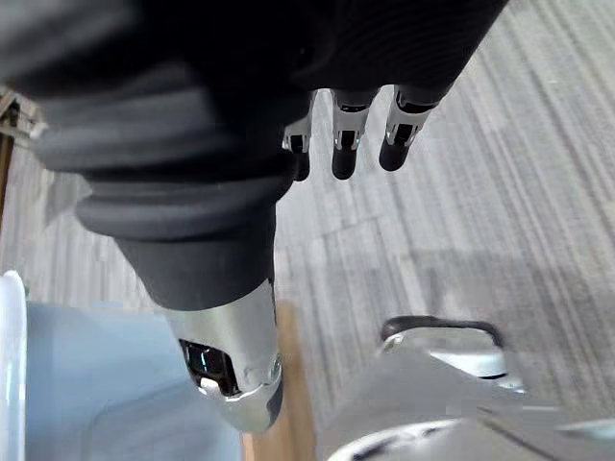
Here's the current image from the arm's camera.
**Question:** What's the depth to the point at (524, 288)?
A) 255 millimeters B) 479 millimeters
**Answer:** B

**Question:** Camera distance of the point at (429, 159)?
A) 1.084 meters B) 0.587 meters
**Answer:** B

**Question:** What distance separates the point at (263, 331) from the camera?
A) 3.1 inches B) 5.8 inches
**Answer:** A

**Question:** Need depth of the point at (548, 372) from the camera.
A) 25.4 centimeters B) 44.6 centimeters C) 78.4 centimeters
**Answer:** B

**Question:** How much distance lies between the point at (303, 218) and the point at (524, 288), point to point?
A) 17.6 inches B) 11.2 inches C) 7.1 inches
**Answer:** A

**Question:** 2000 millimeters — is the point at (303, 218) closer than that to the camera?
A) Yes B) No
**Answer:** A

